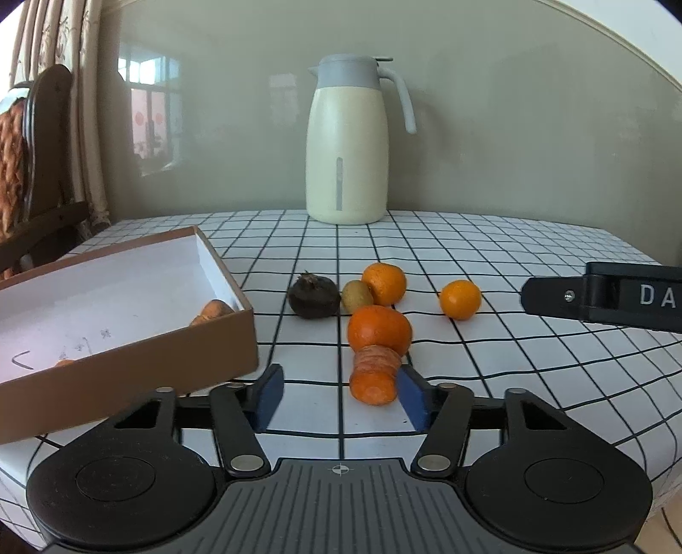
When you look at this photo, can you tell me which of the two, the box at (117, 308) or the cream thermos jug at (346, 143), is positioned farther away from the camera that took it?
cream thermos jug
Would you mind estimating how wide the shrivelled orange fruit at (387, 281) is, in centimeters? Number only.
3.3
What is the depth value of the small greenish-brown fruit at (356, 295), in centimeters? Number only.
24.8
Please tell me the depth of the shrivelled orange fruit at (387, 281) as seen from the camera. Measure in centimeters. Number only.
25.9
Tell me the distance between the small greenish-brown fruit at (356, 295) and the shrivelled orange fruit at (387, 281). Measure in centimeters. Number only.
3.0
